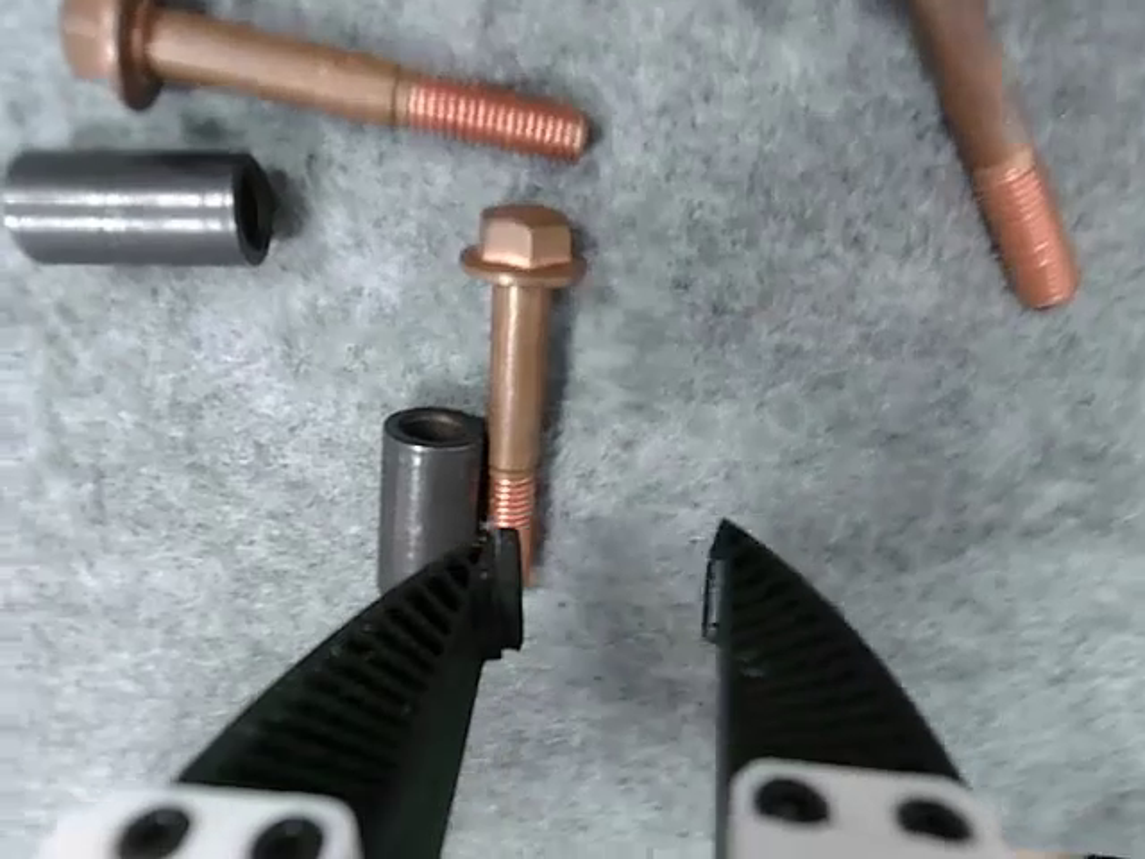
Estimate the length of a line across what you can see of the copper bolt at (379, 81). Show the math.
Actual size ≈ 7.6 cm
Edge pixels: (62, 45), (555, 102)
Size in pixels = sqrt((555 - 62)^2 + (102 - 45)^2) = 496 px
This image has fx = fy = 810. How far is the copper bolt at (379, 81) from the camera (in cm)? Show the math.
Depth = focal length * actual size / size in pixels = 810 * 7.6 / 496 = 12.4 cm
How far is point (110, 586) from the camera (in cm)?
17.5
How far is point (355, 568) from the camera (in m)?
0.177
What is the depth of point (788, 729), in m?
0.085
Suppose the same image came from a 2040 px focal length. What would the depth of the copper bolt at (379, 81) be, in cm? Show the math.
Depth = focal length * actual size / size in pixels = 2040 * 7.6 / 496 = 31.3 cm
